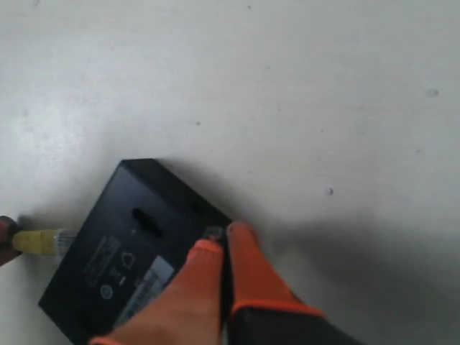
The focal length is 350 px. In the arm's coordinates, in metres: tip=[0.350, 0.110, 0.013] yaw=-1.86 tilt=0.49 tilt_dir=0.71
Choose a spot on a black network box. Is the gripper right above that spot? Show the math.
Black network box: pixel (133, 242)
Spot straight below the gripper: (256, 227)
Error right in the image ≈ -0.039 m
Error up in the image ≈ -0.002 m
Image right, in the arm's axes = (cos(yaw), sin(yaw)) = (cos(-1.86), sin(-1.86)) = (-0.285, -0.958)
Image up, in the arm's axes = (-sin(yaw), cos(yaw)) = (0.958, -0.285)
Move = error right × image right + error up × image up = -0.039 × (-0.285, -0.958) + (-0.002) × (0.958, -0.285) = (0.009, 0.038) m
New position = tip + move = (0.350, 0.110) + (0.009, 0.038) = (0.359, 0.148) m
Length of the move = √(0.009² + 0.038²) = 0.039 m
Lined up (within 0.02 m)? 0.039 ≥ 0.02, so no
